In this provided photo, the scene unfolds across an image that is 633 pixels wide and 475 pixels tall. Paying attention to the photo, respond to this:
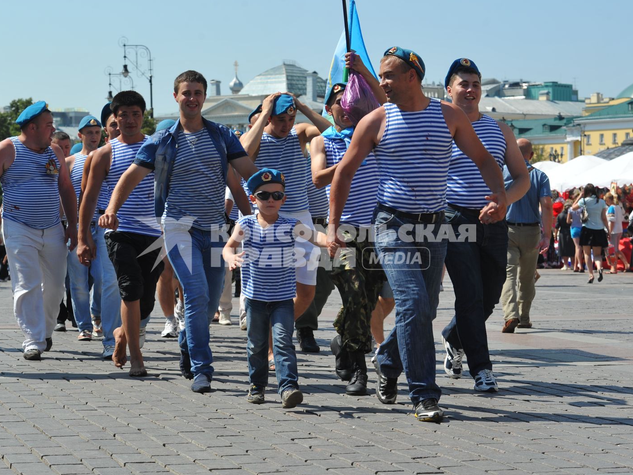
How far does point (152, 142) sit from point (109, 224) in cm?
58

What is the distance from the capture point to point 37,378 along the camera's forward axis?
14589 millimetres

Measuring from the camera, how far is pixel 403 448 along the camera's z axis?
32.9 ft

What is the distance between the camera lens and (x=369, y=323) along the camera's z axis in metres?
13.6

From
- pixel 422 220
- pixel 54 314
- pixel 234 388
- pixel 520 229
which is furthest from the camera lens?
pixel 520 229

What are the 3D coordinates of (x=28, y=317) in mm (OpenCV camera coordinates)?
(-2188, 605, 16959)

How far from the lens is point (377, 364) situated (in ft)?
41.4

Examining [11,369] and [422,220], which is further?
[11,369]

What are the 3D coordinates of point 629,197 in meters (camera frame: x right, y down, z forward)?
(7.14, -0.91, 50.98)

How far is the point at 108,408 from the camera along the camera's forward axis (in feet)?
39.9

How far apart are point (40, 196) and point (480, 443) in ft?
24.6

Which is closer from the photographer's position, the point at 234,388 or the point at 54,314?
the point at 234,388

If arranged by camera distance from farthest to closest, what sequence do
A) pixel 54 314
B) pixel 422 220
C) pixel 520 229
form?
pixel 520 229 > pixel 54 314 > pixel 422 220

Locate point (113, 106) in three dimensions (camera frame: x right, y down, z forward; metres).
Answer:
(-1.48, -0.96, 16.26)

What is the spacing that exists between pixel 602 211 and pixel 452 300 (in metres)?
11.9

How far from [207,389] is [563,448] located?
377 centimetres

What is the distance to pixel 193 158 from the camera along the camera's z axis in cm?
1374

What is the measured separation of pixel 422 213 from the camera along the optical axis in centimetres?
1150

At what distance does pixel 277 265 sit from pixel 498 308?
1433 centimetres

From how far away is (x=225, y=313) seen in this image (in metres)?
22.8

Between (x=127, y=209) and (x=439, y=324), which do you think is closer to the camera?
(x=127, y=209)

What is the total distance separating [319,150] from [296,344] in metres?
4.55

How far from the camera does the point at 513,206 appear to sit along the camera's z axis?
68.9ft
